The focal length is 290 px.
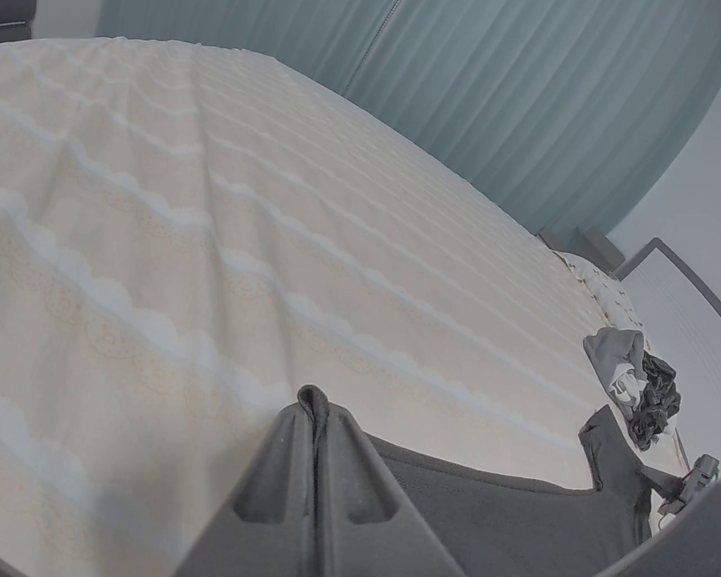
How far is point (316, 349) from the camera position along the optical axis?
0.175m

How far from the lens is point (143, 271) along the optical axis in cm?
13.3

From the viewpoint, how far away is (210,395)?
12.1cm

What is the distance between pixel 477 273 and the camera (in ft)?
1.409

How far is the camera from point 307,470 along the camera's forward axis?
6.5cm

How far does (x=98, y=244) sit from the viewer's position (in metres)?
0.122

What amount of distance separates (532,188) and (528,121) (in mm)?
358

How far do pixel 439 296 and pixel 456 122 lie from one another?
132.2cm

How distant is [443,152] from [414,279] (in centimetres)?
132.7

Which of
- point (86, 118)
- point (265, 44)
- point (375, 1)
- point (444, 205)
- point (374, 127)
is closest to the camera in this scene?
point (86, 118)

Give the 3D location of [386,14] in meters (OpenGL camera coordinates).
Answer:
(0.165, 1.210, -0.985)

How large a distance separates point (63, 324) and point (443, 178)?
90.3 cm

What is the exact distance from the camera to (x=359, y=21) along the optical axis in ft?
3.317

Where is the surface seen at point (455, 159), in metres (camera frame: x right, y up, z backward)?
(0.501, 0.647, -1.399)

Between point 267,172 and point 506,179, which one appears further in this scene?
point 506,179

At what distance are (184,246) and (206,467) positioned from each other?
0.415 feet

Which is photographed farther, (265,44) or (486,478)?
(265,44)

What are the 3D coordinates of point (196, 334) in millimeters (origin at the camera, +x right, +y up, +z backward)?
(-83, -25, -134)

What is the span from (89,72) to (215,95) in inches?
7.29

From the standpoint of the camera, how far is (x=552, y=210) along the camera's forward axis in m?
1.492

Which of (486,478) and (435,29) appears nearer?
(486,478)

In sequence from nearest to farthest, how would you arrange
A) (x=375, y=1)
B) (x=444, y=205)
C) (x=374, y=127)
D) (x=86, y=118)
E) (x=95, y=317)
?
1. (x=95, y=317)
2. (x=86, y=118)
3. (x=444, y=205)
4. (x=374, y=127)
5. (x=375, y=1)

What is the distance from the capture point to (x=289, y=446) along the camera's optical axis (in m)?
0.071
